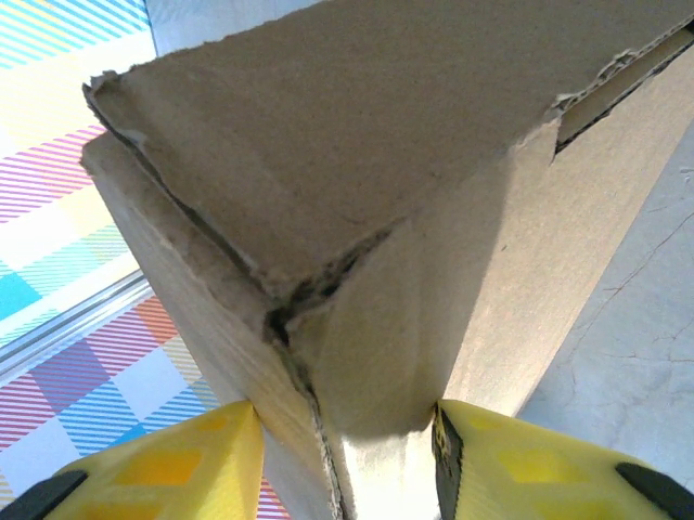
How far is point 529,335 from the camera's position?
13.4cm

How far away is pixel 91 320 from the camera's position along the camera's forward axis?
710 mm

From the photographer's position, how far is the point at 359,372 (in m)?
0.063

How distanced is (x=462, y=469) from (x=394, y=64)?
0.073 meters

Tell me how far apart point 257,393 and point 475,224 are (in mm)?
48

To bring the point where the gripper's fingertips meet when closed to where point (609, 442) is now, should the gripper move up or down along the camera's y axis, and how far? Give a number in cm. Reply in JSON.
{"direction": "down", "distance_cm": 7.2}

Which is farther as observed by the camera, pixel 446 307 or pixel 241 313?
pixel 446 307

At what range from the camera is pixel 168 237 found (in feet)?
0.203

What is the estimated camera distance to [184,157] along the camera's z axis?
2.53 inches

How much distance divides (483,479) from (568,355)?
0.207 meters

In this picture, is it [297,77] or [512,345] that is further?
[512,345]

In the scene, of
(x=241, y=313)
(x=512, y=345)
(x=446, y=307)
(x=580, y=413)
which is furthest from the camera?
(x=580, y=413)

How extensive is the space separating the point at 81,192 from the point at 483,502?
23.69 inches

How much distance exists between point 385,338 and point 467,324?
30 mm

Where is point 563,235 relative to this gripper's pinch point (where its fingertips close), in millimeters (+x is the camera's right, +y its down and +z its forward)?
(53, -41, 12)

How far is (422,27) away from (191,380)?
71.3cm

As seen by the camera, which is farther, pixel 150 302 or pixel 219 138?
pixel 150 302

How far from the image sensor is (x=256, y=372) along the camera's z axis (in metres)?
0.067

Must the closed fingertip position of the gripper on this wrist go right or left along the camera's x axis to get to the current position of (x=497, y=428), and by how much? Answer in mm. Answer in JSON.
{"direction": "right", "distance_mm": 26}

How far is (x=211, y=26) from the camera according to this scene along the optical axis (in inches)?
13.27

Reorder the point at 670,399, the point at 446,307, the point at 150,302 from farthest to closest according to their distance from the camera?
1. the point at 150,302
2. the point at 670,399
3. the point at 446,307

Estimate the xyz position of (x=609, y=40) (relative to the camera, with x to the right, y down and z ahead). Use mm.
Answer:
(55, -45, 87)

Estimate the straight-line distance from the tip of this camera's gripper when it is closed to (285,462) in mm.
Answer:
17

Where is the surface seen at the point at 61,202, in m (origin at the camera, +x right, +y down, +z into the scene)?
(-0.349, -0.074, 0.525)

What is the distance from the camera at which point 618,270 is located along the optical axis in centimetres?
18.6

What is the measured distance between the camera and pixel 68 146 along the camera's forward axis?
1.559ft

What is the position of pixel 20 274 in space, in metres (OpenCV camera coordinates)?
(-0.433, 0.018, 0.567)
